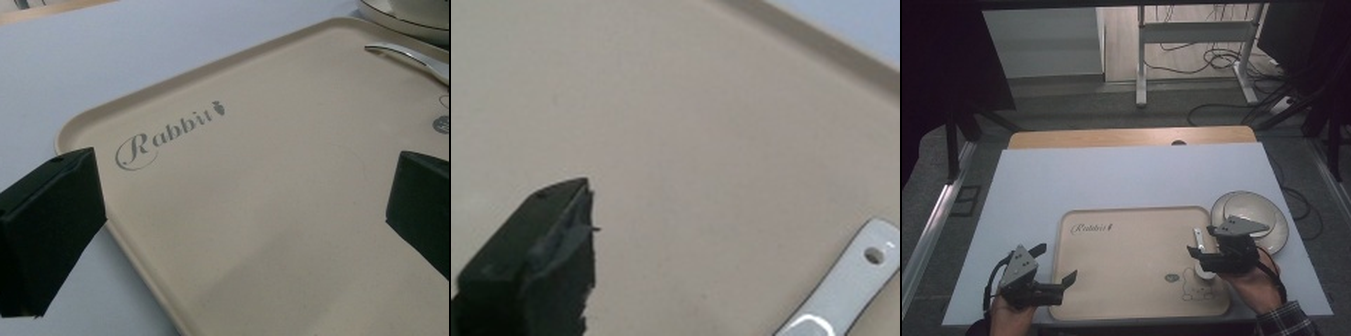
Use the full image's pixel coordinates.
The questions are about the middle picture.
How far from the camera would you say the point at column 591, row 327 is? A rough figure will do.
about 16 cm
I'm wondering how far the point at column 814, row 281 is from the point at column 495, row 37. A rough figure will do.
about 18 cm
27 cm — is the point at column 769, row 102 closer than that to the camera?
yes
